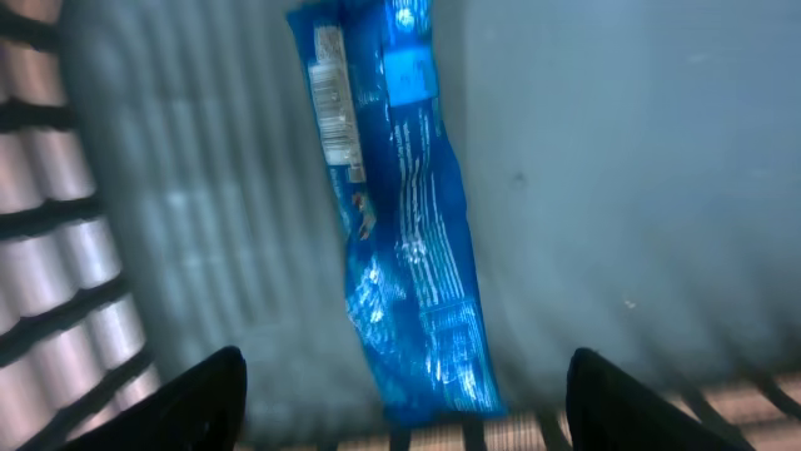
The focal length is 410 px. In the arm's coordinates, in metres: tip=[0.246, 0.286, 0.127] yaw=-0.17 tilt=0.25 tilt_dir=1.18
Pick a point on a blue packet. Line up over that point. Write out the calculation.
Blue packet: at (407, 238)
Spot straight below the gripper: (390, 267)
Gap right in the picture ≈ 0.007 m
Gap up in the picture ≈ 0.012 m
Picture right, in the arm's axes = (cos(yaw), sin(yaw)) = (cos(-0.17), sin(-0.17)) = (0.986, -0.169)
Picture up, in the arm's axes = (-sin(yaw), cos(yaw)) = (0.169, 0.986)
Move = gap right * picture right + gap up * picture up = 0.007 * (0.986, -0.169) + 0.012 * (0.169, 0.986) = (0.009, 0.011) m
Target = tip + move = (0.246, 0.286) + (0.009, 0.011) = (0.255, 0.297) m
Distance to move = sqrt(0.009^2 + 0.011^2) = 0.014 m
Lined up before the move (within 0.02 m)? 0.014 < 0.02, so yes
